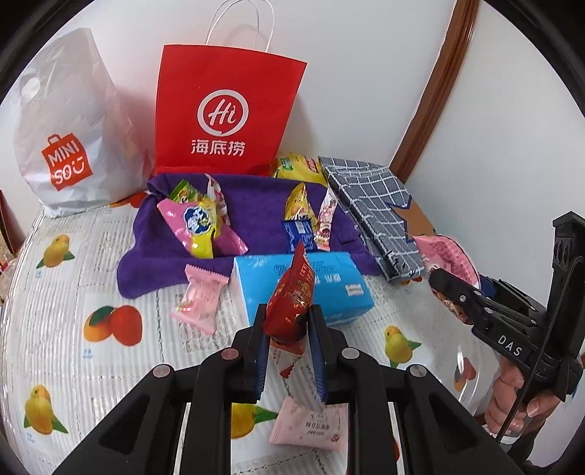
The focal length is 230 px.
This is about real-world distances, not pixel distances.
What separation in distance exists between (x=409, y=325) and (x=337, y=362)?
12.30 inches

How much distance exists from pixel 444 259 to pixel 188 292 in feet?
0.832

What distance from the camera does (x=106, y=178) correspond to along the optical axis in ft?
0.852

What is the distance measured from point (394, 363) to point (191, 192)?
37.7 cm

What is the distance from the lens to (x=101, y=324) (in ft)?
0.605

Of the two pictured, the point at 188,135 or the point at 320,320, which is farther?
the point at 188,135

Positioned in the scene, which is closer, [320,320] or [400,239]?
[320,320]

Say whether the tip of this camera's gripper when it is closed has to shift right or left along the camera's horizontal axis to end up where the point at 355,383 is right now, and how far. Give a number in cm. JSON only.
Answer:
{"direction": "right", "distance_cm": 2.2}

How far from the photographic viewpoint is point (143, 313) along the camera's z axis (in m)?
0.217

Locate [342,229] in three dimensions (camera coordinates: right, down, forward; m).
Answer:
(0.095, -0.043, 0.386)

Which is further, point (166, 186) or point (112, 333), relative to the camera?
point (166, 186)

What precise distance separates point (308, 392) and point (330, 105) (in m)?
0.582

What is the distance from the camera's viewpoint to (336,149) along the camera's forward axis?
0.570 metres

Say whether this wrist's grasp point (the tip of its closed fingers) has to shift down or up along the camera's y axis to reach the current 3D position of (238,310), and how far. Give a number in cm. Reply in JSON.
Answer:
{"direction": "down", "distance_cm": 2.6}

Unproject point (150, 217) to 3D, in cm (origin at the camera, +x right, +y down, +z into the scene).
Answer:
(-19.4, -5.1, 27.1)

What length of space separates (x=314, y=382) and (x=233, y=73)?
43.5 cm

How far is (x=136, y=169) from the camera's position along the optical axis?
0.310 metres

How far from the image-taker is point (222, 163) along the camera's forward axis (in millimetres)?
373

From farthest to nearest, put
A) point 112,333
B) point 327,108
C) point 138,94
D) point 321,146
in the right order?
1. point 321,146
2. point 327,108
3. point 138,94
4. point 112,333

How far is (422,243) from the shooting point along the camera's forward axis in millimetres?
161

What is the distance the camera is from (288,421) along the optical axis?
17.3 centimetres

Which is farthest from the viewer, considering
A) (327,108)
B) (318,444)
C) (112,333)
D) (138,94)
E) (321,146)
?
(321,146)

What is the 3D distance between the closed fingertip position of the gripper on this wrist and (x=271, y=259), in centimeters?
12.3

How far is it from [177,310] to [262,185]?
11.45 inches

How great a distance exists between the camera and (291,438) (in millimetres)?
160

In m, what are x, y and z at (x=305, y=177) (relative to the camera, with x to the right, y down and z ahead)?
(0.037, -0.165, 0.467)

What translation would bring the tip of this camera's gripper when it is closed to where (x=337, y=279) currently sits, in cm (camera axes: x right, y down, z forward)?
(5.8, -0.5, 12.7)
